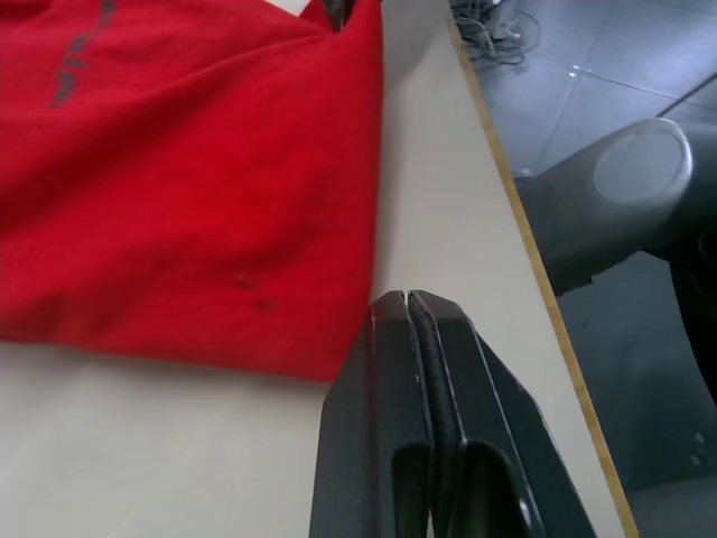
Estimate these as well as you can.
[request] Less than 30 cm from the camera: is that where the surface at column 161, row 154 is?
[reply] Yes
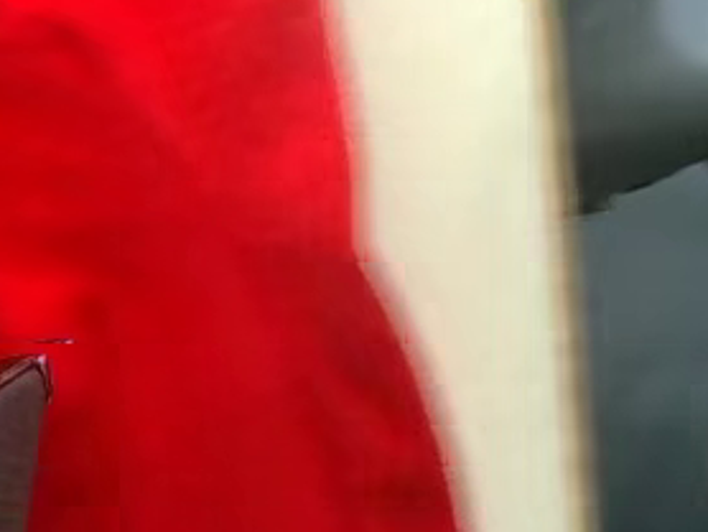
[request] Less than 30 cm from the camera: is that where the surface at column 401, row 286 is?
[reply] Yes
